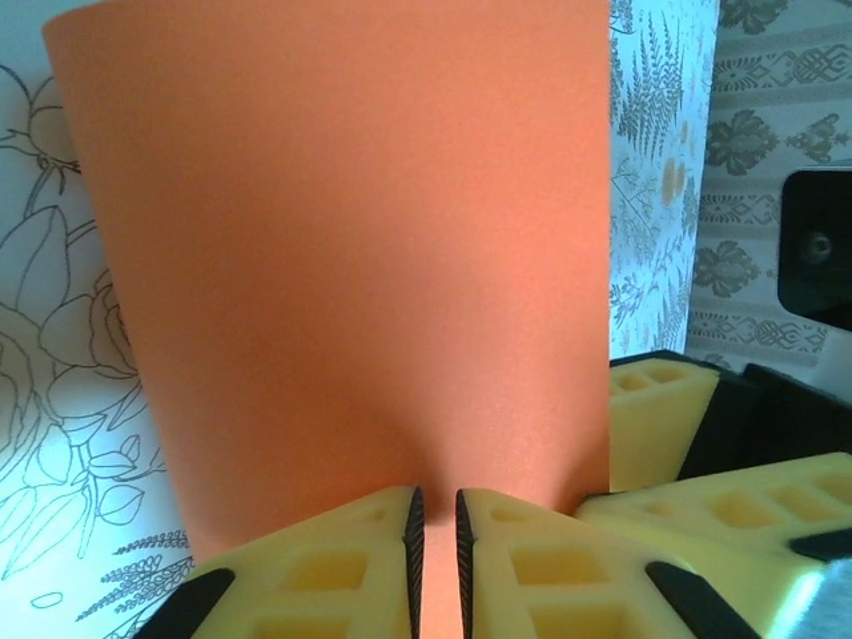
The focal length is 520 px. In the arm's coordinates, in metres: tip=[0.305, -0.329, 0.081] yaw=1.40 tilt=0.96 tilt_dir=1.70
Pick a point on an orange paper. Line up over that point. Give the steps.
Orange paper: pixel (350, 193)
Spot straight below the gripper: (435, 508)
Gap right in the image ≈ -0.011 m
Gap up in the image ≈ 0.055 m
Image right, in the arm's axes = (cos(yaw), sin(yaw)) = (cos(1.40), sin(1.40)) = (0.170, 0.985)
Image up, in the arm's axes = (-sin(yaw), cos(yaw)) = (-0.985, 0.170)
Move = gap right × image right + gap up × image up = -0.011 × (0.170, 0.985) + 0.055 × (-0.985, 0.170) = (-0.056, -0.001) m
New position = tip + move = (0.305, -0.329) + (-0.056, -0.001) = (0.249, -0.330) m
Distance to move = √((-0.056)² + (-0.001)²) = 0.056 m
Already lined up (within 0.02 m)? 0.056 ≥ 0.02, so no
